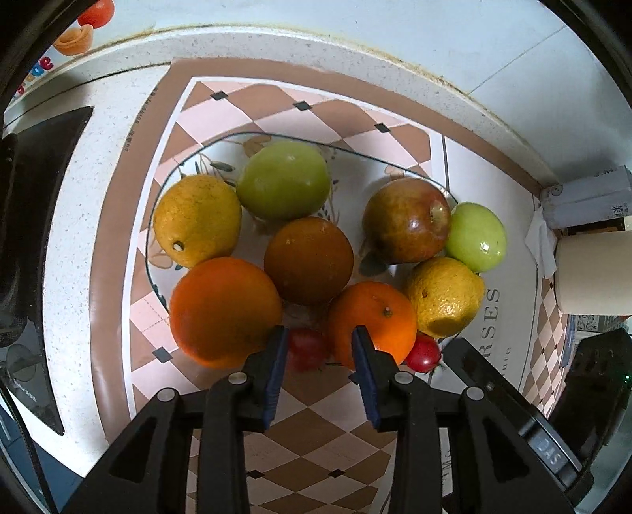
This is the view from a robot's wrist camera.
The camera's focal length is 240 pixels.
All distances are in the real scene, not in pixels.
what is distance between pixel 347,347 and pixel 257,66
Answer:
approx. 27.3 cm
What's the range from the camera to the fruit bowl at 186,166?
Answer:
approx. 14.3 cm
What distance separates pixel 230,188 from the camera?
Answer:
approx. 12.8 cm
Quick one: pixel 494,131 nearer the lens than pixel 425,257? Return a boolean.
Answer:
false
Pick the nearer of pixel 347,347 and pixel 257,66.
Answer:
pixel 347,347
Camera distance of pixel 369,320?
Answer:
approx. 13.4 cm
